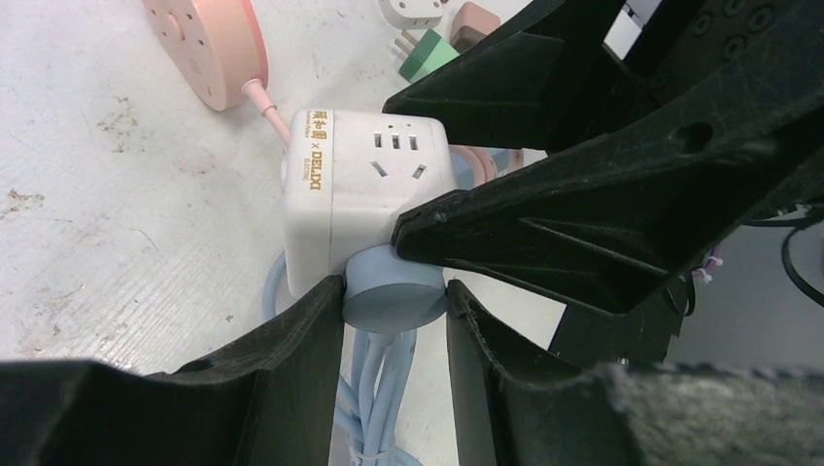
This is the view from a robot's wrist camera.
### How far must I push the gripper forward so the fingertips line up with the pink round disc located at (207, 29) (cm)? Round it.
The pink round disc located at (207, 29): 13 cm.

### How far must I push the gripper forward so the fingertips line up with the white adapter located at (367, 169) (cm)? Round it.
The white adapter located at (367, 169): 2 cm.

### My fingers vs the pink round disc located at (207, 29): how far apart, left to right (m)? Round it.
0.10 m left to line up with the pink round disc located at (207, 29).

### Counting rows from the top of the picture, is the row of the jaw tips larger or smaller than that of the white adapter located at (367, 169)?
The row number is larger for the jaw tips.

